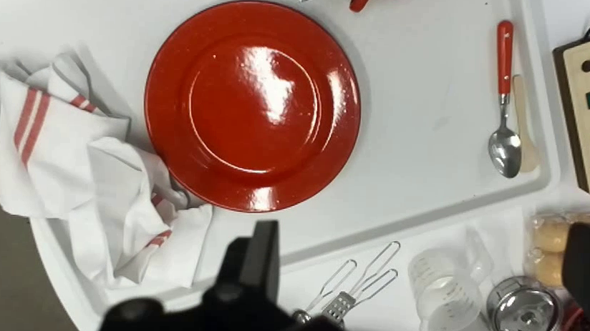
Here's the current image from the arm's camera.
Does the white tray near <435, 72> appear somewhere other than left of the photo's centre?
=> yes
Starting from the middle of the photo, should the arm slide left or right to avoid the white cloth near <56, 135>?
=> right
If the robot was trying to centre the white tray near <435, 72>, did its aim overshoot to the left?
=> yes
